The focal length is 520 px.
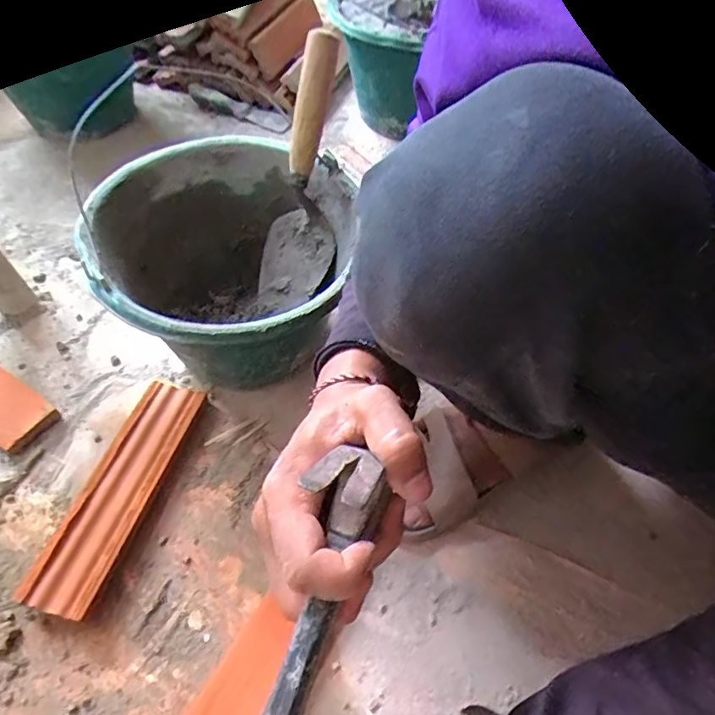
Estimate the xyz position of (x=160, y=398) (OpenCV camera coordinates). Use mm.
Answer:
(-205, 43, 541)

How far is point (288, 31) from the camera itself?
852 mm

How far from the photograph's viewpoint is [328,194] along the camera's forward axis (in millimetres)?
543

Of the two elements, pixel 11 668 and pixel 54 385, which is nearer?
pixel 11 668

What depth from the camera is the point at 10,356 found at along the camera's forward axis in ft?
1.91

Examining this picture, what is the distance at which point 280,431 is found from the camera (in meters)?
0.55

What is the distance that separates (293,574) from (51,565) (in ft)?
1.07

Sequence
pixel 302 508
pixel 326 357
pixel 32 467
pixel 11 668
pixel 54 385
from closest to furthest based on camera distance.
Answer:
pixel 302 508 → pixel 326 357 → pixel 11 668 → pixel 32 467 → pixel 54 385

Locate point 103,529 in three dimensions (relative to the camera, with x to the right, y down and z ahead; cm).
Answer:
(-22.3, 15.1, 45.6)

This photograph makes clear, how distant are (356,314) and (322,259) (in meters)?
0.24

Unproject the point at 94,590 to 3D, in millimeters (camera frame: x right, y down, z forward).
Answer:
(-217, 192, 429)

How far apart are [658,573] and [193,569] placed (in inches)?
17.04

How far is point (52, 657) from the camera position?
1.383ft

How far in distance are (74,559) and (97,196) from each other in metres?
0.32

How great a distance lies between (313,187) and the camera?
0.54 metres

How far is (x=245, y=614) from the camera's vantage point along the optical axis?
1.470ft

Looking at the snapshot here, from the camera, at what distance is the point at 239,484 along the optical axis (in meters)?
0.51

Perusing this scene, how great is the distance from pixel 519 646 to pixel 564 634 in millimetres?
43

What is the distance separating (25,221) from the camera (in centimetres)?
67.1

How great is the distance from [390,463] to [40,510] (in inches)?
16.45

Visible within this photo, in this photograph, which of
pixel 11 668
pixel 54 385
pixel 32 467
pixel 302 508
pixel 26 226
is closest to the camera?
pixel 302 508

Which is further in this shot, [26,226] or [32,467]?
[26,226]

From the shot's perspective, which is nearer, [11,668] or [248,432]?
[11,668]
